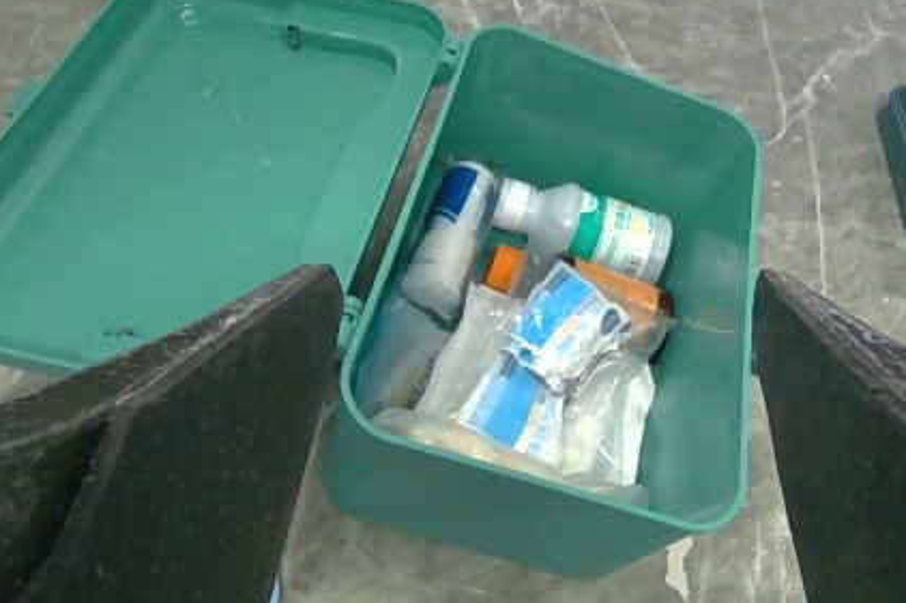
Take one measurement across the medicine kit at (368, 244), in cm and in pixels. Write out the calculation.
True size ≈ 32.4 cm
Edges: (12, 103), (747, 394)
Size in the image = √((747 - 12)² + (394 - 103)²) = 791 px
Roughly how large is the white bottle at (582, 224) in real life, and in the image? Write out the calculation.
True size ≈ 9.8 cm
Edges: (499, 200), (669, 250)
Size in the image = √((669 - 499)² + (250 - 200)²) = 177 px
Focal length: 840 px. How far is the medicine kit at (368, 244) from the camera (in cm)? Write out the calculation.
Distance from the camera = focal length × true size / size in the image = 840 × 32.4 / 791 = 34.4 cm
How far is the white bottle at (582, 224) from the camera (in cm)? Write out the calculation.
Distance from the camera = focal length × true size / size in the image = 840 × 9.8 / 177 = 46.5 cm
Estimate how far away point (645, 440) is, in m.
0.413
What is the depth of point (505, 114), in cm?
45.3
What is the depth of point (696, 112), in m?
0.434
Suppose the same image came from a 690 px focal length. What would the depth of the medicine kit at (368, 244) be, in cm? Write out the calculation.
Distance from the camera = focal length × true size / size in the image = 690 × 32.4 / 791 = 28.3 cm
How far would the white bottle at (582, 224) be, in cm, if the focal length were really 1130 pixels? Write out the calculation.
Distance from the camera = focal length × true size / size in the image = 1130 × 9.8 / 177 = 62.6 cm
